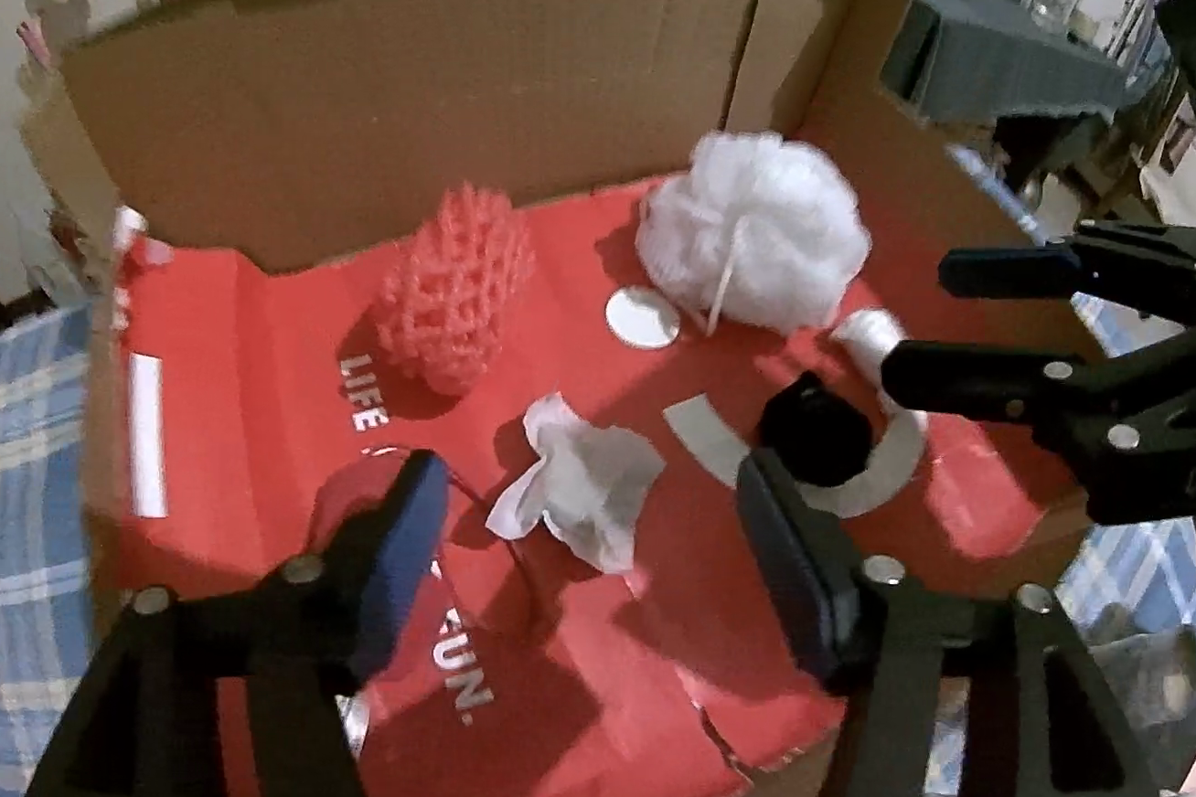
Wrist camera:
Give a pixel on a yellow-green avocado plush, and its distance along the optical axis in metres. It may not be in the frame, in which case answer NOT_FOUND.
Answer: NOT_FOUND
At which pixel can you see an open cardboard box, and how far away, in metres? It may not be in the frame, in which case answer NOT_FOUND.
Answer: (408, 112), 0.200 m
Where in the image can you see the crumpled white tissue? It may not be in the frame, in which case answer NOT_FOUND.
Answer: (581, 492)
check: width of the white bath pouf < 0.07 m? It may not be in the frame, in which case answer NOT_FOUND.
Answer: No.
